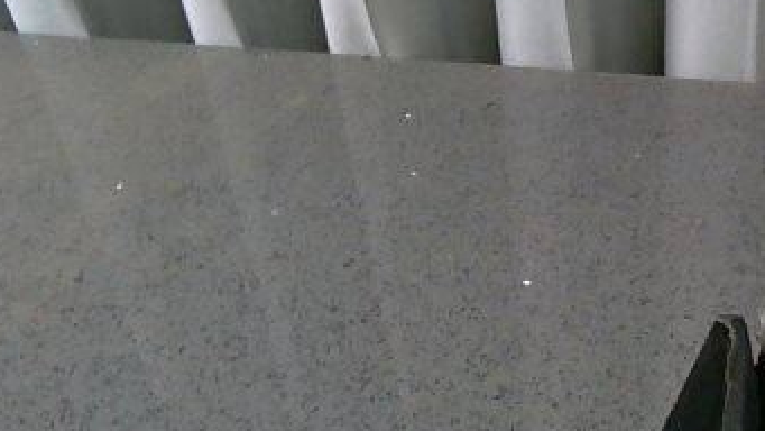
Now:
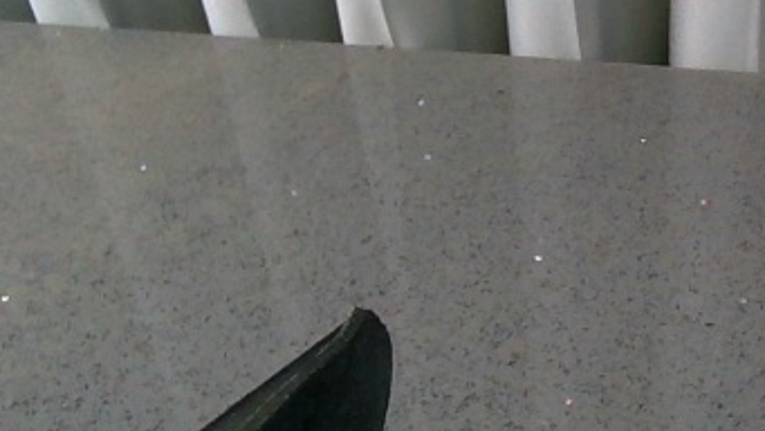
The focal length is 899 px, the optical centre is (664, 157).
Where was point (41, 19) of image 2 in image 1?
[20, 28]
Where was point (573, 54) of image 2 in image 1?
[565, 64]
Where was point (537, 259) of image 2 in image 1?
[526, 283]
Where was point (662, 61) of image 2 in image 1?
[657, 70]
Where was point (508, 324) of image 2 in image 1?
[494, 354]
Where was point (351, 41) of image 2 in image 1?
[336, 50]
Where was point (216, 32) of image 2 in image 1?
[198, 41]
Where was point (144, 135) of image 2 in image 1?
[121, 151]
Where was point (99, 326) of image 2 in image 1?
[68, 358]
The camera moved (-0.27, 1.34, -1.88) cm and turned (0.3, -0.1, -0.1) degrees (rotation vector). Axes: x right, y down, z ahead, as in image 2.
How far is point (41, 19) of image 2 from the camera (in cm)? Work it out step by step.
Match in image 1: (20, 28)
Lens distortion: too large to triangulate
Depth ~ 74.9 cm
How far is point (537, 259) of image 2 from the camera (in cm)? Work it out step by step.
Match in image 1: (526, 283)
Lens distortion: small
With the camera's turn undone = (526, 283) rotated by (-0.3, 0.1, 0.1) degrees = (527, 288)
Parallax in y = 288 - 259 = 29 px
Pixels from centre = 288 - 157 = 131 px
Depth = (focal length * move down - pixels from centre * move ahead) / parallax = (899 * 1.34 - 131 * (-1.88)) / 29 = (1204.66 - (-246.28)) / 29 = 1450.94 / 29 = 50.0 cm
